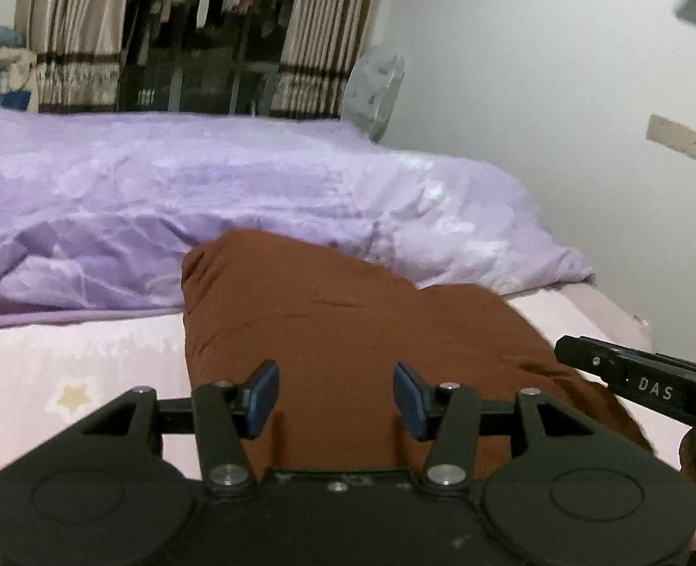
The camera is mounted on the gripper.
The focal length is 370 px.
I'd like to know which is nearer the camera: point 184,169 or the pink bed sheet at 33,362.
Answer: pink bed sheet at 33,362
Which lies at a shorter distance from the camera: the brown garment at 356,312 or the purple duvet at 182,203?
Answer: brown garment
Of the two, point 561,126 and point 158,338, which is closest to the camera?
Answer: point 158,338
